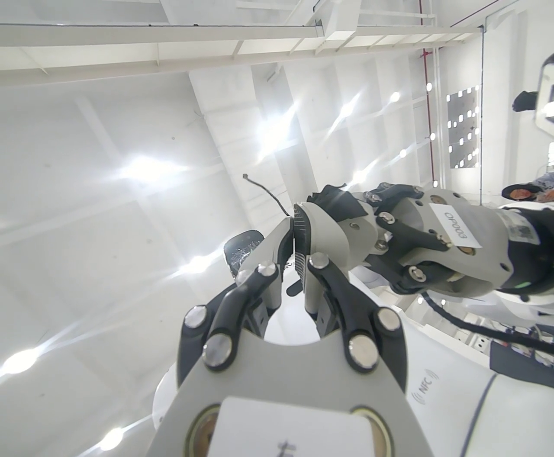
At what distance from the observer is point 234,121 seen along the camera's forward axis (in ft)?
7.96

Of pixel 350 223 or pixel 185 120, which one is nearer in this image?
pixel 350 223

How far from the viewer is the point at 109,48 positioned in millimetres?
1503

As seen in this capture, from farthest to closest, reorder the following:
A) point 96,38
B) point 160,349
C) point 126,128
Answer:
1. point 160,349
2. point 126,128
3. point 96,38

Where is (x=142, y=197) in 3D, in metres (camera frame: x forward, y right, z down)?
(2.170, -1.707, -0.178)

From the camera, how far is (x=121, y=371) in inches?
91.76

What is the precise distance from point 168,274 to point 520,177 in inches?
293.88

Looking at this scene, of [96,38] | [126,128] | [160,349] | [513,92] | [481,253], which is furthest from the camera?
[513,92]

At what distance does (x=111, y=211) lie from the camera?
2078mm

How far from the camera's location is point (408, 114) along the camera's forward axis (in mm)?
4415

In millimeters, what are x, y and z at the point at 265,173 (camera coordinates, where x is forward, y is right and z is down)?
(2724, -390, -569)

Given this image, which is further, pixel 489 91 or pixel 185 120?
pixel 489 91

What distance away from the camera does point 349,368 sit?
5.9cm

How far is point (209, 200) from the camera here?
2.60m

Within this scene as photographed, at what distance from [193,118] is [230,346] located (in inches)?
114.39

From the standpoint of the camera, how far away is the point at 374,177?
4161mm

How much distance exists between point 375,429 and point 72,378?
3.54 meters

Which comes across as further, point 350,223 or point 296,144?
point 296,144

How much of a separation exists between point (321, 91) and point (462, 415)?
3812 millimetres

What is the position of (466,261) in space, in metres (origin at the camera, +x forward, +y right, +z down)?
(0.129, 0.115, 0.032)

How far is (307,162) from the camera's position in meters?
3.20

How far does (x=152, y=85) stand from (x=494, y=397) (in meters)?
3.08

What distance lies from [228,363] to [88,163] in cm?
284.2
